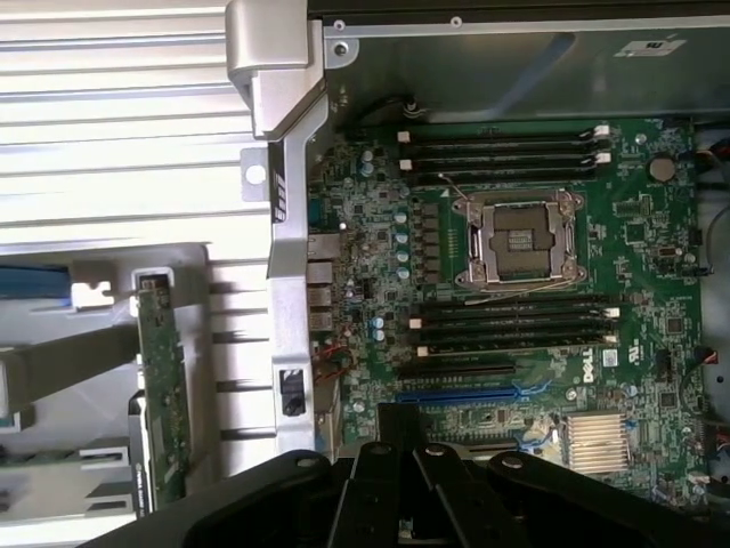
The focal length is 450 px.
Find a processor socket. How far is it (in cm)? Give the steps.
Pixel: (520, 231)
Endpoints: (469, 242), (574, 239)
Size in pixels = sqrt((574 - 469)**2 + (242 - 239)**2) = 105 px
Real size ~ 8.0 cm
Distance from the camera = focal length * real size / size in pixels = 450 * 8.0 / 105 = 34.3 cm
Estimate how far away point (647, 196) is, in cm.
34.6
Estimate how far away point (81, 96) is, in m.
0.353
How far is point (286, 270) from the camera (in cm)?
19.2
